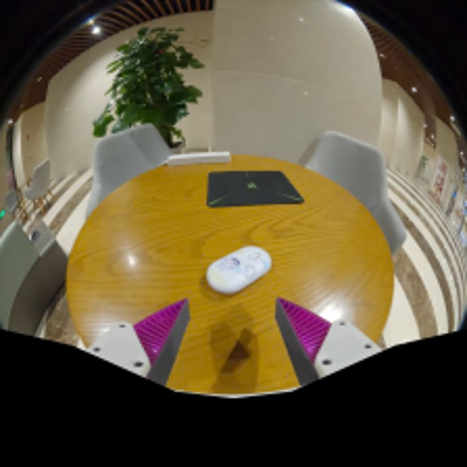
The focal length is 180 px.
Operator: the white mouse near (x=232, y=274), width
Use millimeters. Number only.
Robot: 48
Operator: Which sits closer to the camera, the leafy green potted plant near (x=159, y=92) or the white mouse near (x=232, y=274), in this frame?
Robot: white mouse
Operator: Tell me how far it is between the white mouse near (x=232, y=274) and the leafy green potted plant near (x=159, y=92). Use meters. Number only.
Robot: 1.588
